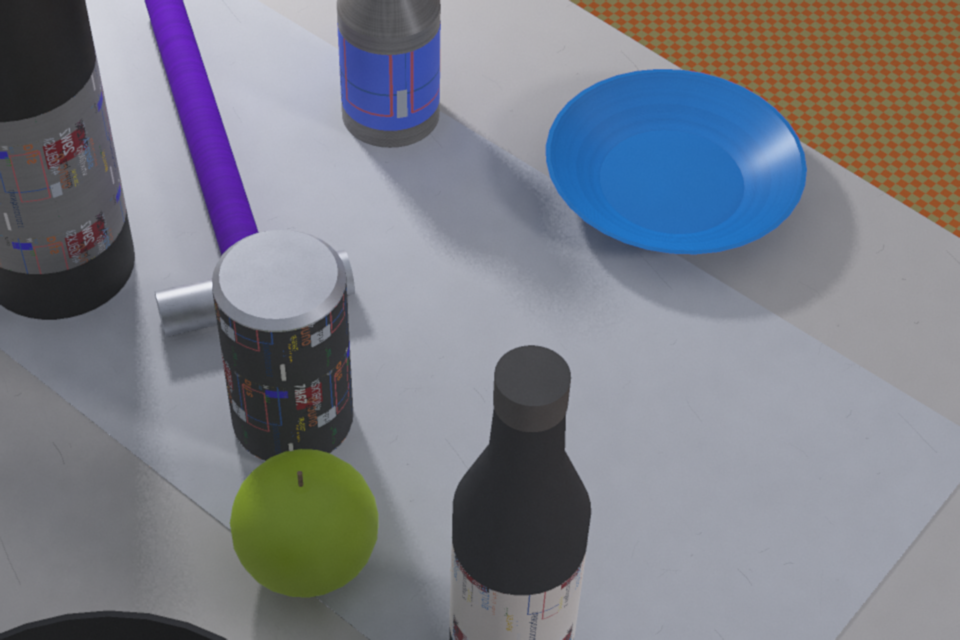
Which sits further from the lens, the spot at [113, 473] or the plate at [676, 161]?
The plate at [676, 161]
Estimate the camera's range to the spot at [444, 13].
114.5 centimeters
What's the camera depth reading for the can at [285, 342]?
82.0 centimeters
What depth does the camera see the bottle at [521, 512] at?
69.4 centimeters
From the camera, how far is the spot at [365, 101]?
103.5 centimeters
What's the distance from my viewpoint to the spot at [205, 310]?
94.5 centimeters
